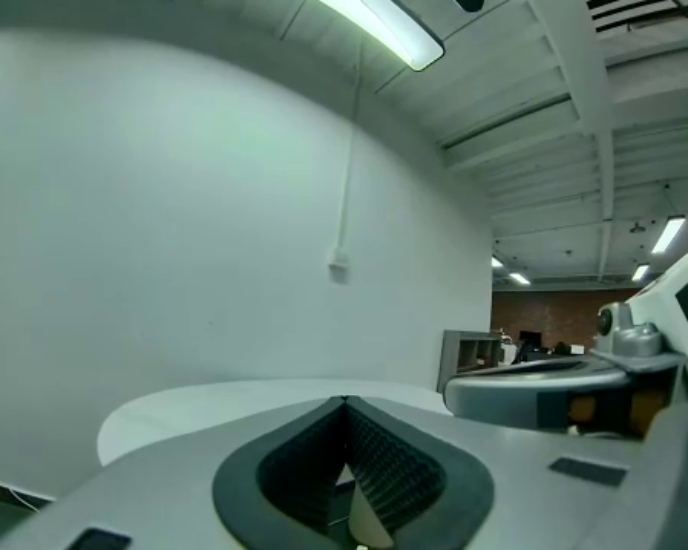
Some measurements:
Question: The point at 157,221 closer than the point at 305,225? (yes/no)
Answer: yes

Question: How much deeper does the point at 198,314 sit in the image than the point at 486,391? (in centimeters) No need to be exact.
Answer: 65 cm, approximately.

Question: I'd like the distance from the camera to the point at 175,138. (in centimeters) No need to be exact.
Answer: It's roughly 71 cm from the lens.

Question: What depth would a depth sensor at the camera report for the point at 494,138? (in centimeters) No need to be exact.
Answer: Estimated at 140 cm.

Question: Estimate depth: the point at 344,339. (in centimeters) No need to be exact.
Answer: The camera is 109 cm from the point at 344,339.

